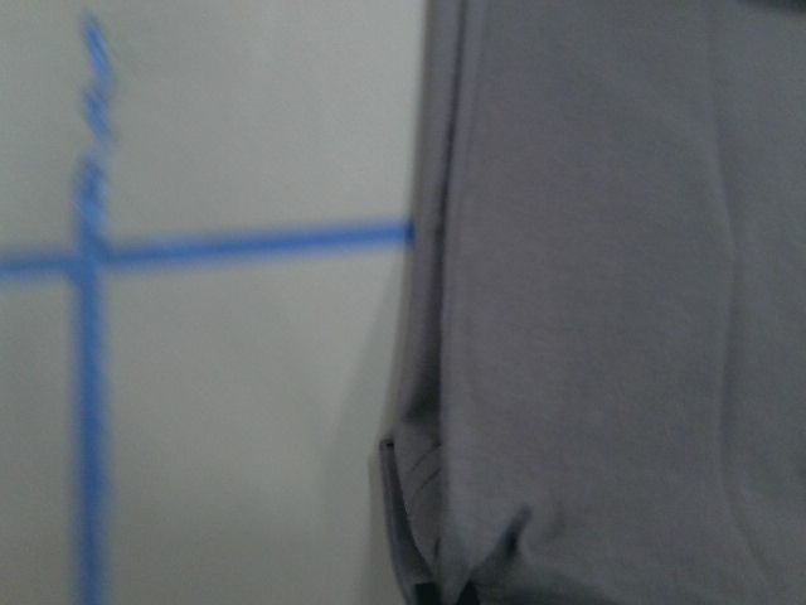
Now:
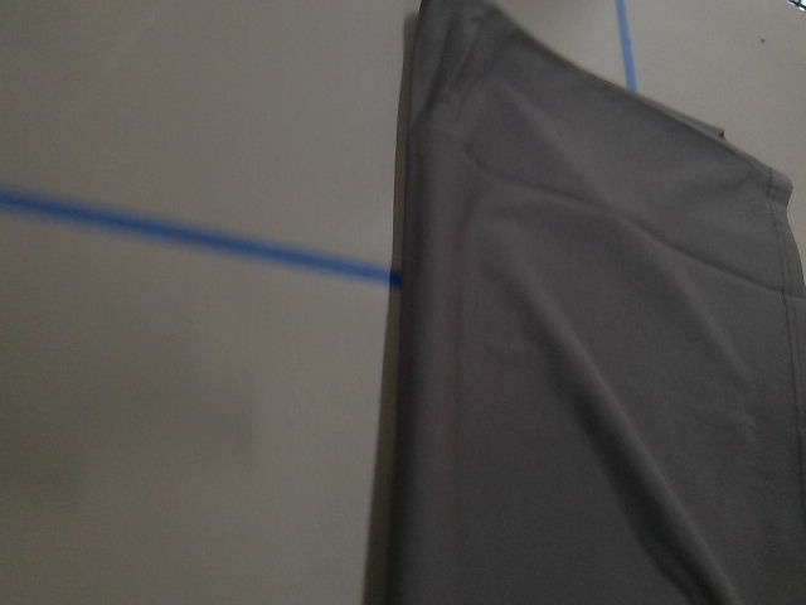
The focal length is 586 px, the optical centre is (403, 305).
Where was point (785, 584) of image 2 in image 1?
out of view
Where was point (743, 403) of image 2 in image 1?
out of view
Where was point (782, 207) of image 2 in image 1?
out of view
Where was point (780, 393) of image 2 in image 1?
out of view
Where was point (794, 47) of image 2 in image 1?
out of view
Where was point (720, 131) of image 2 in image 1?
out of view
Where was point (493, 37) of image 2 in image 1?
out of view
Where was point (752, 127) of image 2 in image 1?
out of view
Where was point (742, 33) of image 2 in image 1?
out of view
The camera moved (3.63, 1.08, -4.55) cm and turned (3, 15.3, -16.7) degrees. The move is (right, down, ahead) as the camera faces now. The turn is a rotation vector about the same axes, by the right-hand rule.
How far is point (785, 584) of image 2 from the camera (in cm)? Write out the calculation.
Same point in image 1: out of view, so can't triangulate
Depth by eye ~ 35.3 cm
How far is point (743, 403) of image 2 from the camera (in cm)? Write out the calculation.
Same point in image 1: out of view, so can't triangulate
Depth by eye ~ 38.4 cm
